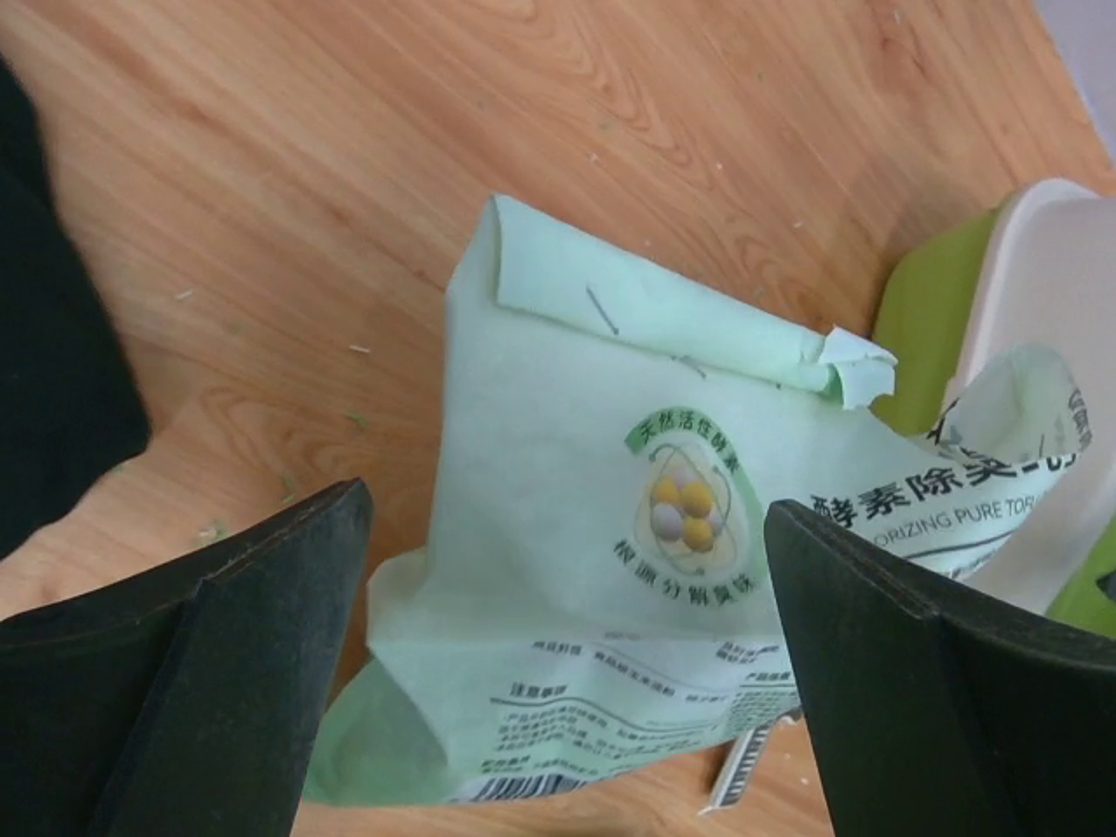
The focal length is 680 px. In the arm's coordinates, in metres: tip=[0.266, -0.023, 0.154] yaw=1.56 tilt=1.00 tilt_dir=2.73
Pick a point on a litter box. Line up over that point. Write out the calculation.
Litter box: at (1024, 274)
Spot straight below the gripper: (544, 505)
Error right in the picture ≈ 0.288 m
Error up in the picture ≈ 0.101 m
Picture right, in the arm's axes = (cos(yaw), sin(yaw)) = (cos(1.56), sin(1.56)) = (0.011, 1.000)
Picture up, in the arm's axes = (-sin(yaw), cos(yaw)) = (-1.000, 0.011)
Move = error right × picture right + error up × picture up = 0.288 × (0.011, 1.000) + 0.101 × (-1.000, 0.011) = (-0.098, 0.289) m
Goal = tip + move = (0.266, -0.023) + (-0.098, 0.289) = (0.168, 0.266) m
Length of the move = √((-0.098)² + 0.289²) = 0.305 m
Already lined up (within 0.02 m)? 0.305 ≥ 0.02, so no
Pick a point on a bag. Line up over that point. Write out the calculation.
Bag: at (576, 401)
Spot straight below the gripper: (544, 505)
Error right in the picture ≈ 0.004 m
Error up in the picture ≈ 0.023 m
Picture right, in the arm's axes = (cos(yaw), sin(yaw)) = (cos(1.56), sin(1.56)) = (0.011, 1.000)
Picture up, in the arm's axes = (-sin(yaw), cos(yaw)) = (-1.000, 0.011)
Move = error right × picture right + error up × picture up = 0.004 × (0.011, 1.000) + 0.023 × (-1.000, 0.011) = (-0.023, 0.004) m
Goal = tip + move = (0.266, -0.023) + (-0.023, 0.004) = (0.243, -0.019) m
Length of the move = √((-0.023)² + 0.004²) = 0.023 m
Already lined up (within 0.02 m)? 0.023 ≥ 0.02, so no
